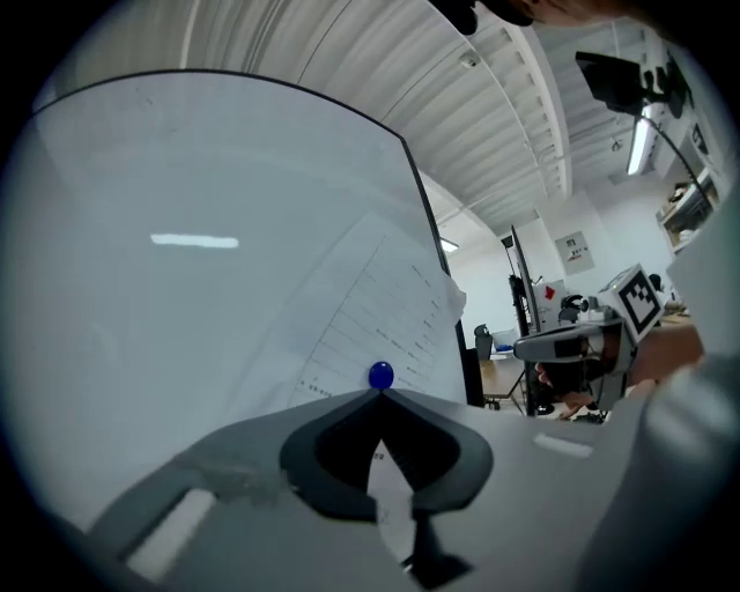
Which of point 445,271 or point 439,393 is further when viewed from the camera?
point 445,271

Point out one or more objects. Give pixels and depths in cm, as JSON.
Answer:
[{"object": "paper", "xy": [370, 325], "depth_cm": 17.0}]

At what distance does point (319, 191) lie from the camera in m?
0.173

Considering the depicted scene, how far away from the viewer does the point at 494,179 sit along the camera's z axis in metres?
1.942

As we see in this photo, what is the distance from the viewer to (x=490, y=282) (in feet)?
9.318

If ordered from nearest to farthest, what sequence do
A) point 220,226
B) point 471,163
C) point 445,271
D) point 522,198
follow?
point 220,226 < point 445,271 < point 471,163 < point 522,198

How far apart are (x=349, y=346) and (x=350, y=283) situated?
59 millimetres

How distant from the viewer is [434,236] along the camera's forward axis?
0.954 ft

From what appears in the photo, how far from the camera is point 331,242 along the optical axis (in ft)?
0.547

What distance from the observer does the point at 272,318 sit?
0.396 feet

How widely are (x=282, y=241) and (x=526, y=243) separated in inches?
145.74

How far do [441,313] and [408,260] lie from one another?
0.296ft

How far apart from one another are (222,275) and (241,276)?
0.55 inches

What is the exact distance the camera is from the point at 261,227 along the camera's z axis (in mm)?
129

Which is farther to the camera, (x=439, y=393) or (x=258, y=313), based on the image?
(x=439, y=393)

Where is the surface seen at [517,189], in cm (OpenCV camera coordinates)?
(228.7, -172.6, 200.7)

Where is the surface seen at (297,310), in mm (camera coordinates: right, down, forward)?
(-60, 10, 133)

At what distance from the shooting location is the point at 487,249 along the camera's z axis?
9.842 ft
